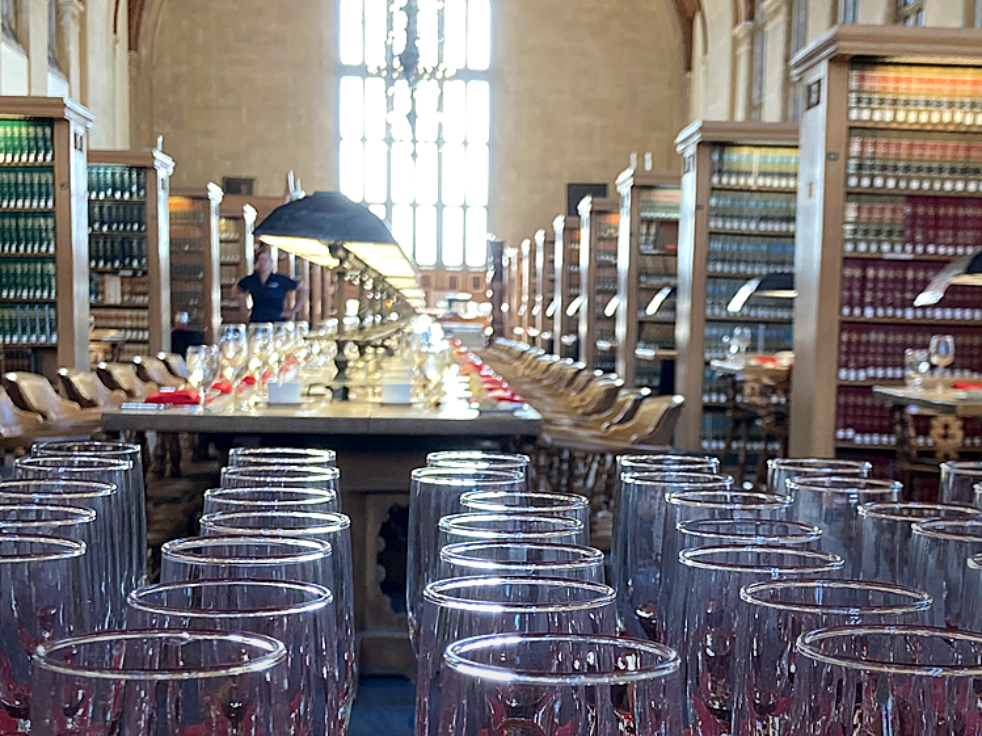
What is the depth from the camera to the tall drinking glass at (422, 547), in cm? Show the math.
Edge pixels: (522, 473), (410, 639)
Real span across the view ≈ 27.2 cm
Span in the image = √((522 - 410)² + (639 - 473)²) = 200 px
Focal length ≈ 1100 px
Depth = focal length × real span / span in the image = 1100 × 27.2 / 200 = 149.6 cm
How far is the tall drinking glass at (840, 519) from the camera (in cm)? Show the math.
Edge pixels: (786, 487), (901, 487)
Real span across the view ≈ 17.5 cm
Span in the image = 901 - 786 = 115 px
Depth = focal length × real span / span in the image = 1100 × 17.5 / 115 = 167.4 cm
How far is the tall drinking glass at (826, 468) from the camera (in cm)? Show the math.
Edge pixels: (767, 477), (870, 475)
Real span across the view ≈ 19.0 cm
Span in the image = √((870 - 767)² + (477 - 475)²) = 103 px
Depth = focal length × real span / span in the image = 1100 × 19.0 / 103 = 202.9 cm
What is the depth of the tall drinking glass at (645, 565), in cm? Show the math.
Edge pixels: (710, 473), (629, 635)
Real span across the view ≈ 24.9 cm
Span in the image = √((710 - 629)² + (635 - 473)²) = 181 px
Depth = focal length × real span / span in the image = 1100 × 24.9 / 181 = 151.3 cm
